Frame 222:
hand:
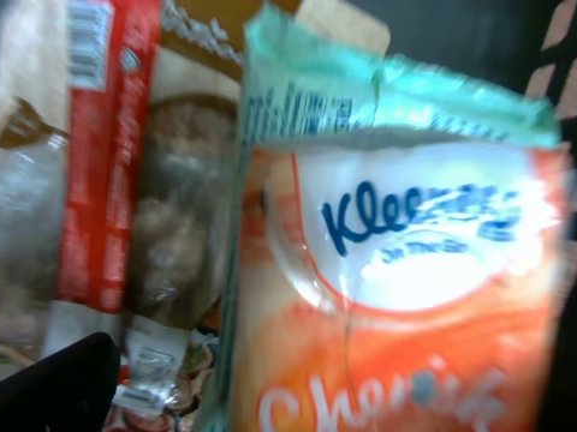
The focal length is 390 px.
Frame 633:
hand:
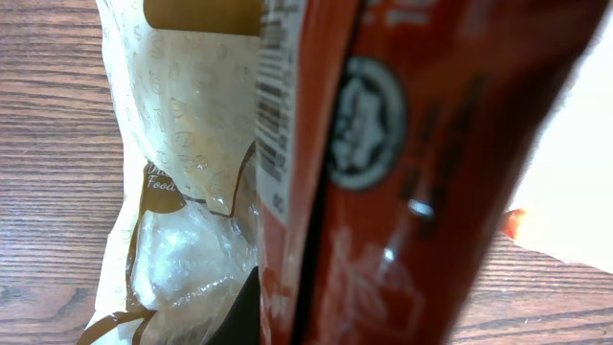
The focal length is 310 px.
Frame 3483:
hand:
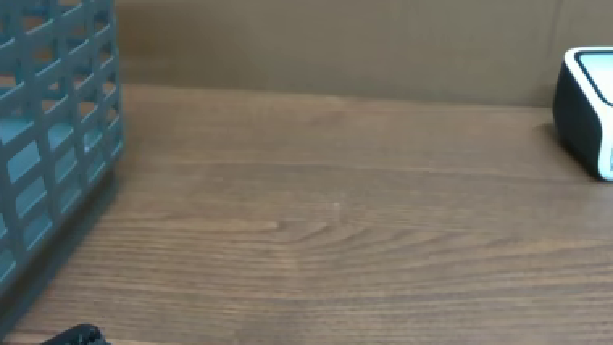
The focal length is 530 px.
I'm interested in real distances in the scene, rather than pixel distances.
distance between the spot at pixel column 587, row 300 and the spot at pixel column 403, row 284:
12 cm
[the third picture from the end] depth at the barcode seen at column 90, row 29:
15 cm
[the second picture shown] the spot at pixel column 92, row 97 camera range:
13 cm
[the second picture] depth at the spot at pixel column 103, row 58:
13 cm
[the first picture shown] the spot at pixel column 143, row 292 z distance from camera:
16 cm
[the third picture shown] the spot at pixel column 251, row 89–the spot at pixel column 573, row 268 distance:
44 cm
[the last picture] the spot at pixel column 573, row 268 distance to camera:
35 cm
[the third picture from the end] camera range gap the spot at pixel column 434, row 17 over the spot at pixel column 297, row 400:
12 cm
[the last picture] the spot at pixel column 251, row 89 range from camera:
67 cm
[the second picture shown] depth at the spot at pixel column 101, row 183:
15 cm
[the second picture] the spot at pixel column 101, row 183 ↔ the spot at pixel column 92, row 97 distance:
4 cm
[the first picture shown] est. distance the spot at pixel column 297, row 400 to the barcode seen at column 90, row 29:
16 cm
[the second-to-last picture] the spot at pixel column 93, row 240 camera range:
16 cm
